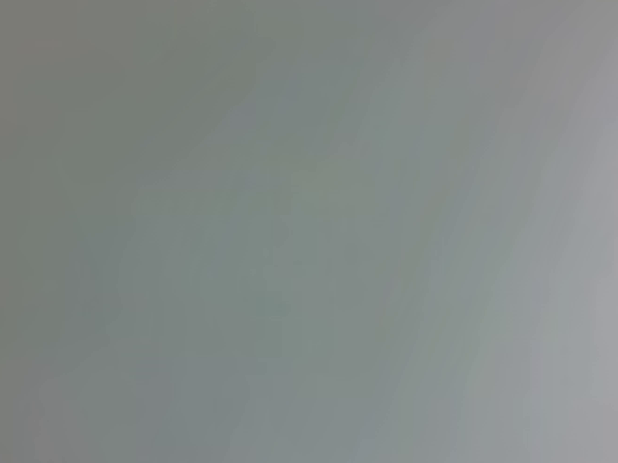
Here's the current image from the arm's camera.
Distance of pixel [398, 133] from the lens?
48.2 centimetres from the camera.
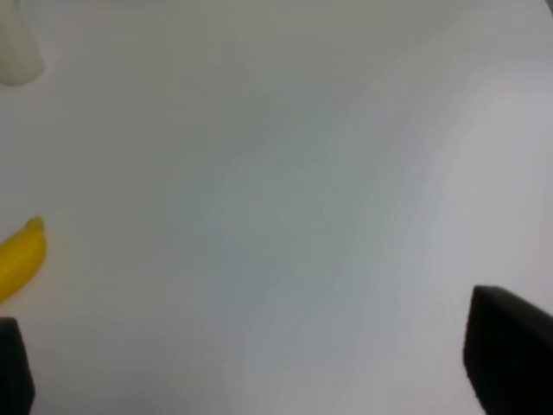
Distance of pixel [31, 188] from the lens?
45.4 centimetres from the camera.
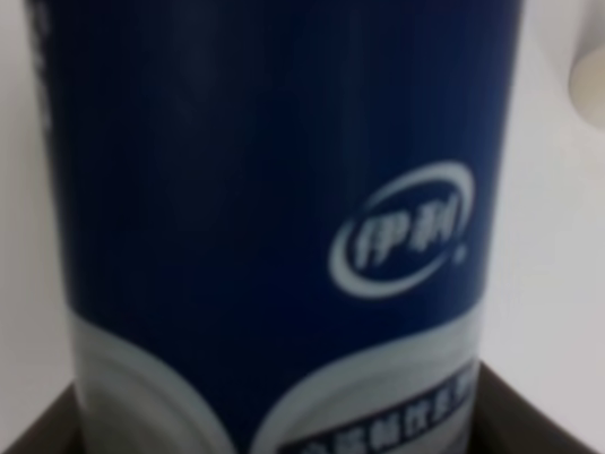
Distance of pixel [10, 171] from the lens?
28.1 centimetres from the camera.
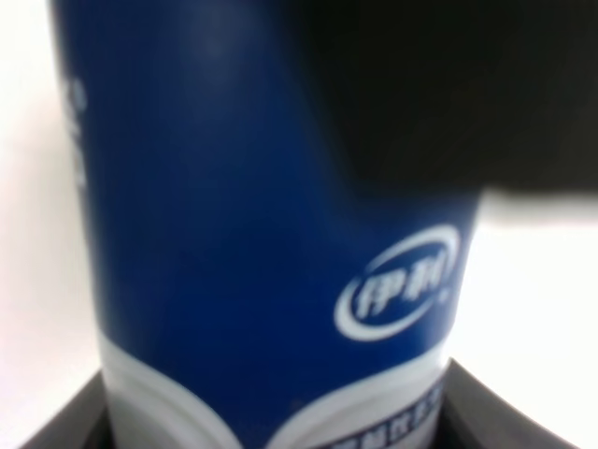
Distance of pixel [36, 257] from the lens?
28.3 centimetres from the camera.
